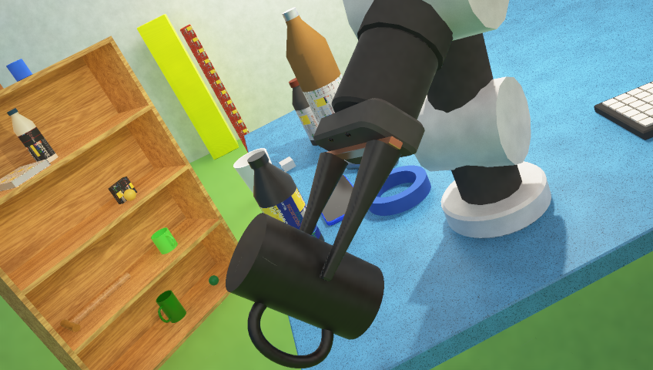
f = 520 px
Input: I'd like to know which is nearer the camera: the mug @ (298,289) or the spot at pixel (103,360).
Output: The mug @ (298,289).
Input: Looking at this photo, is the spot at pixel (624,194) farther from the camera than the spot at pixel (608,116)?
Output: No.
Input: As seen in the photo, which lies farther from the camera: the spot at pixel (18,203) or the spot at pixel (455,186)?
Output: The spot at pixel (18,203).
